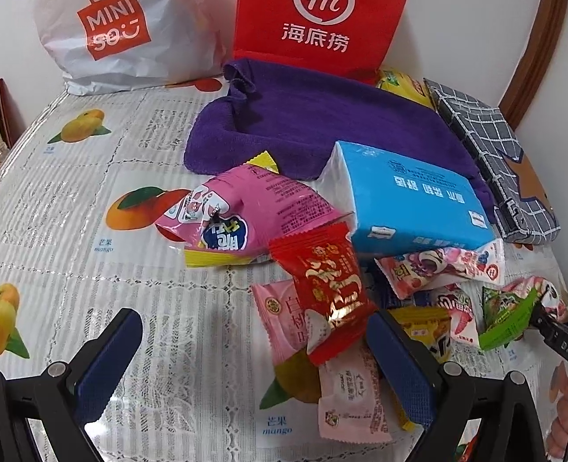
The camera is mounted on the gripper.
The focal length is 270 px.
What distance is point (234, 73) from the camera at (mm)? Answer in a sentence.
Point (234, 73) appears at a camera distance of 318 mm.
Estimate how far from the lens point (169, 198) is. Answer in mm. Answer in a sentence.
From the lens, point (169, 198) is about 207 mm away.
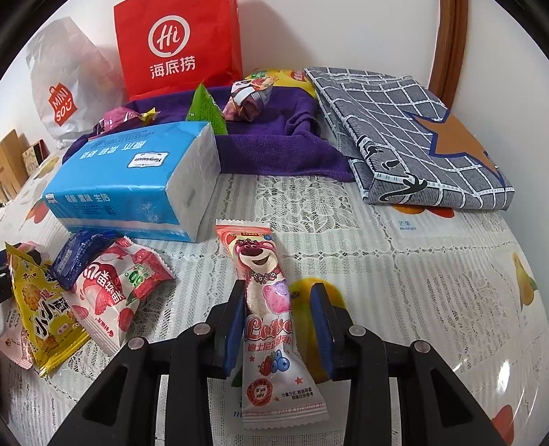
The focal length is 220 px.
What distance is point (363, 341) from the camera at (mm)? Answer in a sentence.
Point (363, 341) appears at a camera distance of 65 mm.
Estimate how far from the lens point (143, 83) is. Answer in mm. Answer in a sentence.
From the lens, point (143, 83) is about 302 mm away.
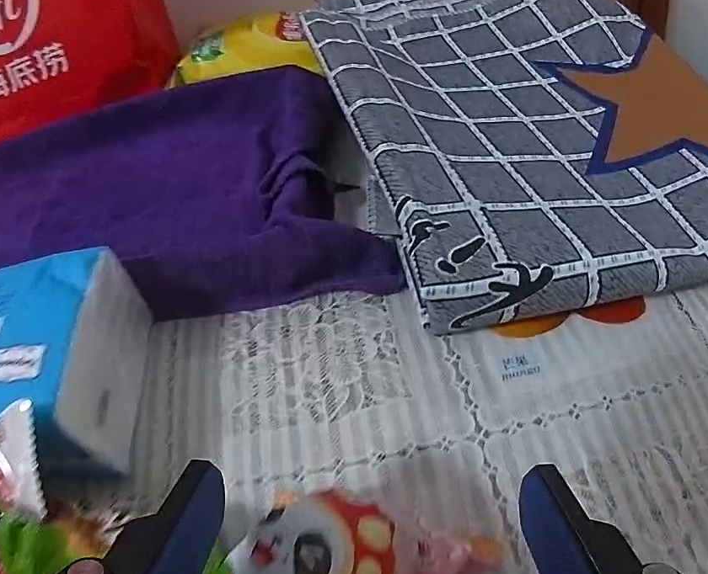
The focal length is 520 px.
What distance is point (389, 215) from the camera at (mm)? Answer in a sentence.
Point (389, 215) appears at a camera distance of 250 mm.
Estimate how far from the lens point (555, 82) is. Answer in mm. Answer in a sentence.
From the lens, point (555, 82) is about 321 mm away.
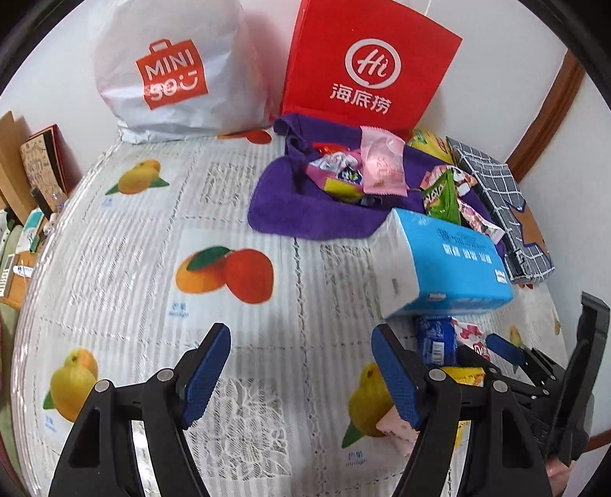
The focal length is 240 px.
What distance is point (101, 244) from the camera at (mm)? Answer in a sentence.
Point (101, 244) appears at a camera distance of 169 mm.
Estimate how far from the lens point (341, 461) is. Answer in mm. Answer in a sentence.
From the lens, point (341, 461) is about 114 mm away.
